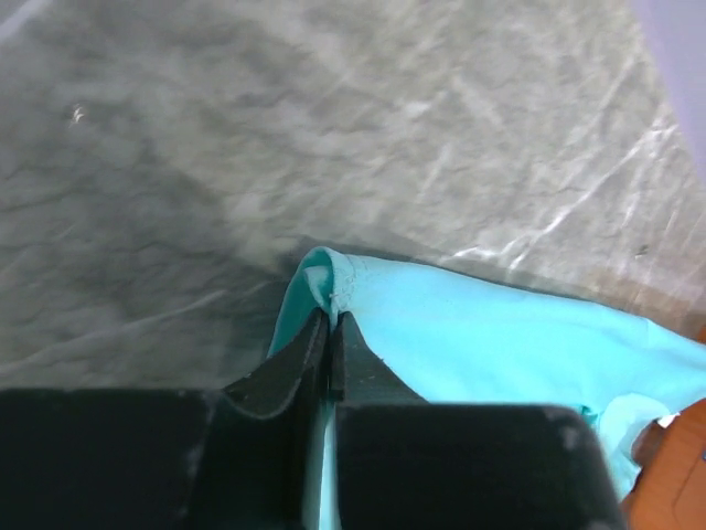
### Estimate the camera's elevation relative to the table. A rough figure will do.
13 centimetres

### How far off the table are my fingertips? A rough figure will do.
2 centimetres

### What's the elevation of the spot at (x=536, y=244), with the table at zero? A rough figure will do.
0 centimetres

